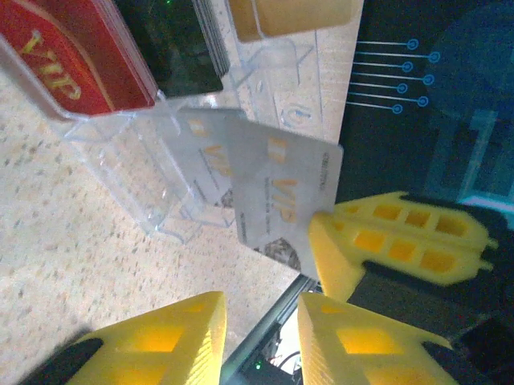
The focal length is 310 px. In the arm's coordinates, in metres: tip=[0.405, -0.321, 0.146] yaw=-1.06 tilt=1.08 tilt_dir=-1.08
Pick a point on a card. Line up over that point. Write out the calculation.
Card: at (284, 172)
Going straight down, the gripper lands at: (23, 201)
Error right in the picture: about 0.054 m
Error up in the picture: about 0.019 m
Picture right, in the arm's axes = (cos(yaw), sin(yaw)) = (cos(-1.06), sin(-1.06)) = (0.489, -0.872)
Picture up, in the arm's axes = (-sin(yaw), cos(yaw)) = (0.872, 0.489)
Move = error right * picture right + error up * picture up = 0.054 * (0.489, -0.872) + 0.019 * (0.872, 0.489) = (0.043, -0.038) m
Goal = tip + move = (0.405, -0.321) + (0.043, -0.038) = (0.448, -0.359) m
Length of the move = sqrt(0.043^2 + (-0.038)^2) = 0.057 m
Lined up to begin with (within 0.02 m)? 0.057 >= 0.02, so no
